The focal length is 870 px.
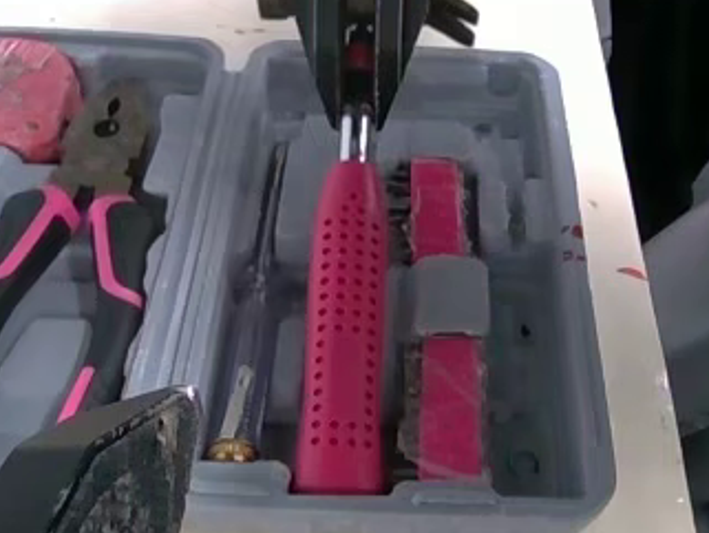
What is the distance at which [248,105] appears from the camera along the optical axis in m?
0.315

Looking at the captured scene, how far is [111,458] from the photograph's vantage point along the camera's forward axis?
76mm

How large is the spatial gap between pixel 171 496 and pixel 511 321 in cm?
18.3

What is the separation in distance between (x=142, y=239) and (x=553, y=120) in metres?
0.148

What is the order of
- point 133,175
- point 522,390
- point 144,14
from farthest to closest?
point 144,14, point 133,175, point 522,390

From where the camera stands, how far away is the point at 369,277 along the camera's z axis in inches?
10.19

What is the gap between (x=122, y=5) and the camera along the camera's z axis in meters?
0.390

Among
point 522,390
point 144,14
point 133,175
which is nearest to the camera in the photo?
point 522,390

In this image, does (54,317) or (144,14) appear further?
(144,14)

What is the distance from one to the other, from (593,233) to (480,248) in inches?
1.90

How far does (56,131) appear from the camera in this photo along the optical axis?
30.8 cm

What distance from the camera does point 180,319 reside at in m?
0.250

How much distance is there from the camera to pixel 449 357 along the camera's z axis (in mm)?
244

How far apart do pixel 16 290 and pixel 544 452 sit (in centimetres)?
16.0

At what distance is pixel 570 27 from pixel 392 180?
14.3cm

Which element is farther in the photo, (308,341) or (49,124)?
(49,124)

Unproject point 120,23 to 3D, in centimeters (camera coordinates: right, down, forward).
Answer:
(-9.8, -10.2, 38.1)

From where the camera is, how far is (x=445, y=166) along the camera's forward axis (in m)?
0.295

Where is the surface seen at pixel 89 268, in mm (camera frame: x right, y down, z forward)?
(-79, 1, 267)

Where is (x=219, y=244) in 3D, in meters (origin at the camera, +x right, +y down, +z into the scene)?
(-0.040, -0.006, 0.268)

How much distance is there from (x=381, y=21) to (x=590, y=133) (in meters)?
0.118

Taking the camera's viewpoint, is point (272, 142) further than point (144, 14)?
No

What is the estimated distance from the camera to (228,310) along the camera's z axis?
10.08 inches
